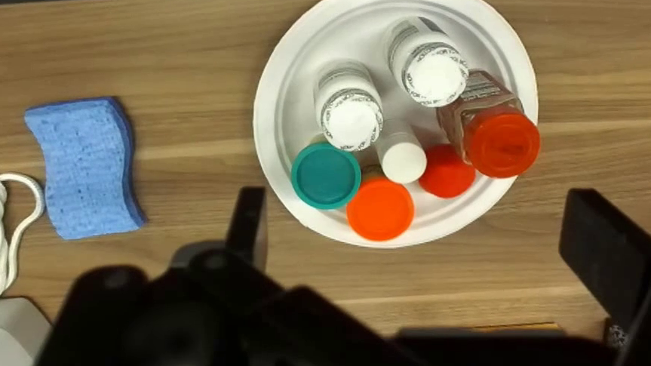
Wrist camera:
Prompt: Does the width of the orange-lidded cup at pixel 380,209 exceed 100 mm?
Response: No.

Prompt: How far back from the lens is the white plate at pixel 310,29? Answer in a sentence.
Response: The camera's distance to the white plate at pixel 310,29 comes out to 397 mm.

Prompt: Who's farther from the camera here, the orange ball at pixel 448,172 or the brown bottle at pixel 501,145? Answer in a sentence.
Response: Checking the orange ball at pixel 448,172 against the brown bottle at pixel 501,145, the farther from the camera turns out to be the orange ball.

